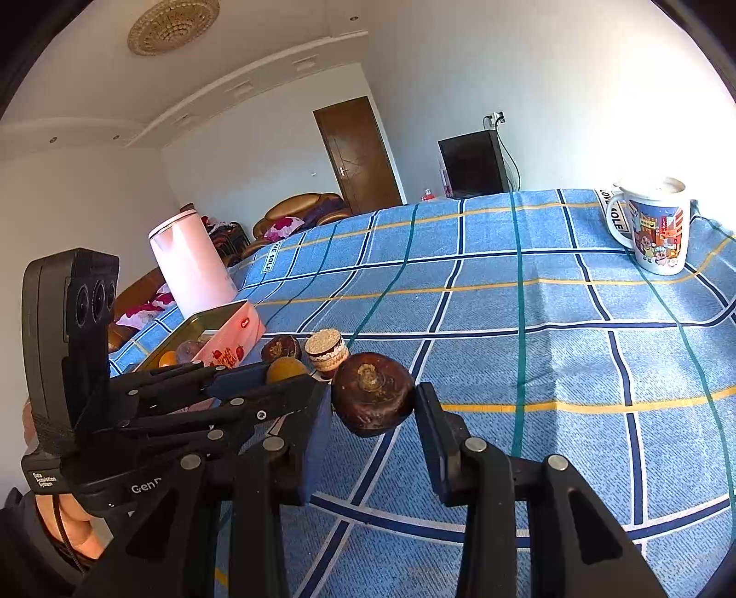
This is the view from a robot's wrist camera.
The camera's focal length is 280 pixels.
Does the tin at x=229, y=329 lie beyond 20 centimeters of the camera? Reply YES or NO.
YES

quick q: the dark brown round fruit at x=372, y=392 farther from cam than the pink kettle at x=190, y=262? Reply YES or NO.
NO

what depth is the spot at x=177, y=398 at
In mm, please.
136 millimeters

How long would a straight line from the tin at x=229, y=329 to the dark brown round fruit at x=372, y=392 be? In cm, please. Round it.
25 centimeters

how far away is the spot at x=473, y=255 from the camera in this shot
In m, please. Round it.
0.34 meters

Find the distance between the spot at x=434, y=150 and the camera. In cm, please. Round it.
240 centimeters

